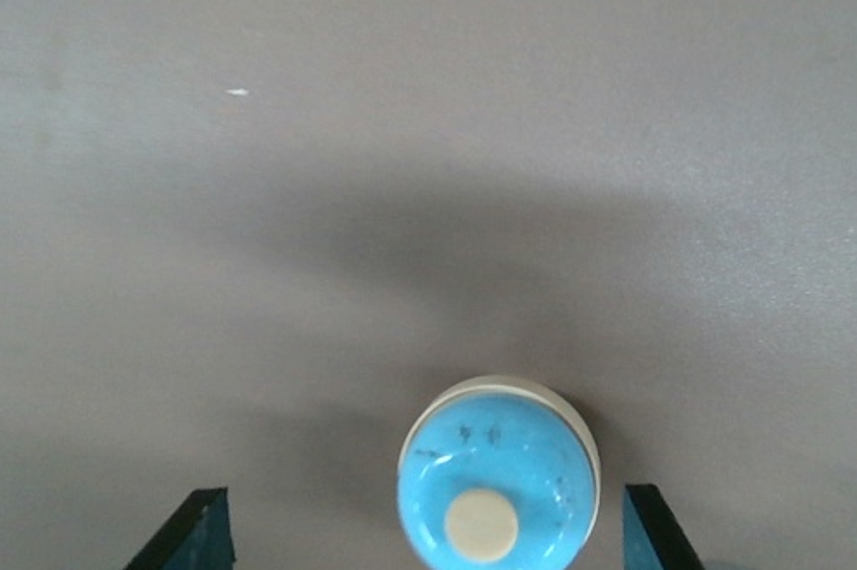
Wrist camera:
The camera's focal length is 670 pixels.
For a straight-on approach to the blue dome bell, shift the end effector 18 millimetres to the right and 10 millimetres down.
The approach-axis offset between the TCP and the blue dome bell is 14 millimetres.
